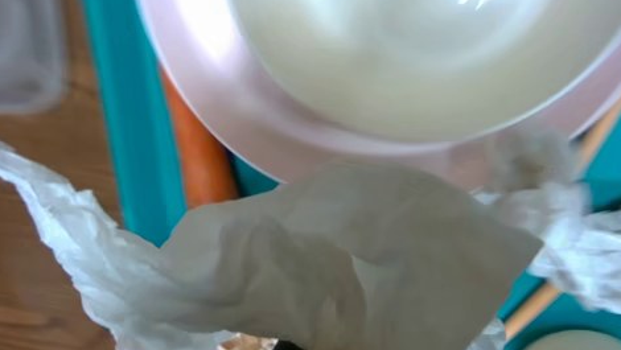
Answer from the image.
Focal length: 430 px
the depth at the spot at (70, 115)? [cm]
The depth is 22.1 centimeters.

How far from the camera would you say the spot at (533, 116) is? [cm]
Its depth is about 15.4 centimeters.

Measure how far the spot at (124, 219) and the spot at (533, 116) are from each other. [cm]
It's about 18.7 centimeters.

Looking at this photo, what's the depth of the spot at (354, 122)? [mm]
Its depth is about 136 millimeters.

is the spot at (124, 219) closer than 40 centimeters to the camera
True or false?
True

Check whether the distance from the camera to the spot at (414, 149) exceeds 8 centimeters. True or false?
True

